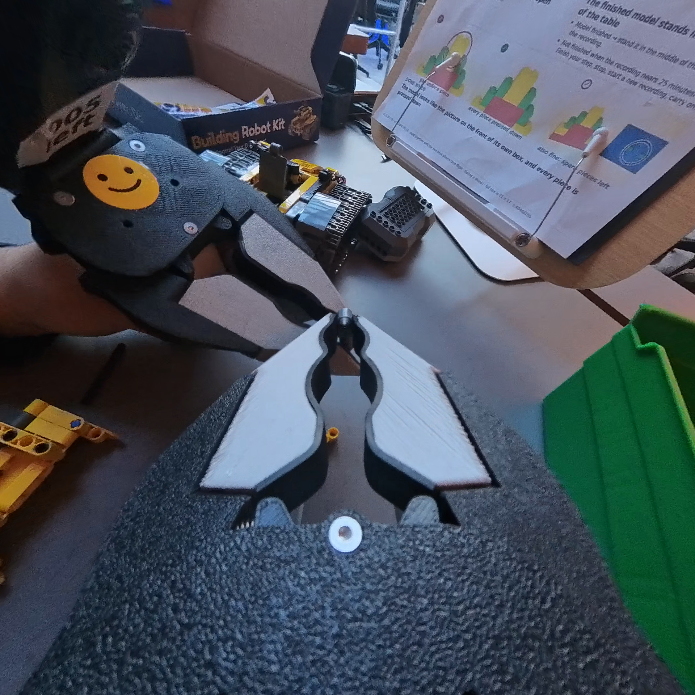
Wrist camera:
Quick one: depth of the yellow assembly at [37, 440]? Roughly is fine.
about 15 centimetres
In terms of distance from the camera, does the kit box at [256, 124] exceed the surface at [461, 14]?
yes
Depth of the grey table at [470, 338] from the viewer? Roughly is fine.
about 28 centimetres
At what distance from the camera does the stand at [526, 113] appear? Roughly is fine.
about 26 centimetres
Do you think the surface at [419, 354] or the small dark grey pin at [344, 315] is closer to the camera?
the small dark grey pin at [344, 315]
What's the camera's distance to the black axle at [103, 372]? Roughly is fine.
about 20 centimetres
